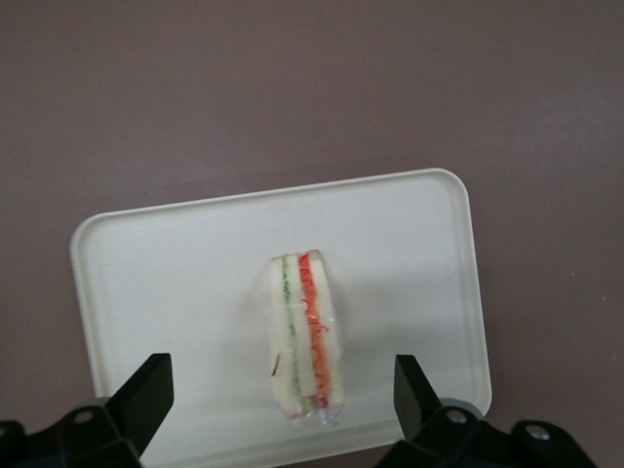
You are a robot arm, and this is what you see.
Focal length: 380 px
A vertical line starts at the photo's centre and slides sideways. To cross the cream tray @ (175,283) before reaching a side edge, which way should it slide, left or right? left
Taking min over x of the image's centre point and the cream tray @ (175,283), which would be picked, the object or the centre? the object
